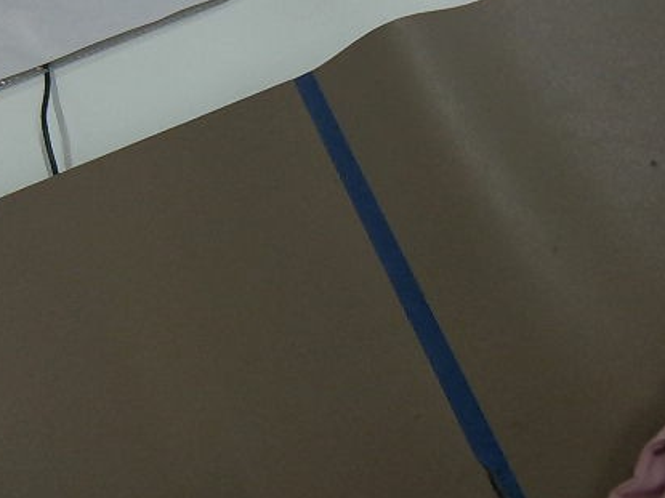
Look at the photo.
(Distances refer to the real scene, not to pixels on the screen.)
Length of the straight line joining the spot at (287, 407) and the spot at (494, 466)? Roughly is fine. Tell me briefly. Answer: Roughly 3 in in a straight line.
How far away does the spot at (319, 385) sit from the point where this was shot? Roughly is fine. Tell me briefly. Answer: Roughly 12 in from the viewpoint.
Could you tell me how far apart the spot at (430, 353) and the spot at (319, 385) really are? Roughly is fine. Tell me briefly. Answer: Around 2 in.
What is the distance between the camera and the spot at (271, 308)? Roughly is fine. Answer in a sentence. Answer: The depth is 13 in.
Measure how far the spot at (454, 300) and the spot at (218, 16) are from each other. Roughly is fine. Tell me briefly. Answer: Straight line: 12 in.
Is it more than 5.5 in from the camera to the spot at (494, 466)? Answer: yep
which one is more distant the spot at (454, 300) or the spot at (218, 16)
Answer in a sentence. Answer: It would be the spot at (218, 16).
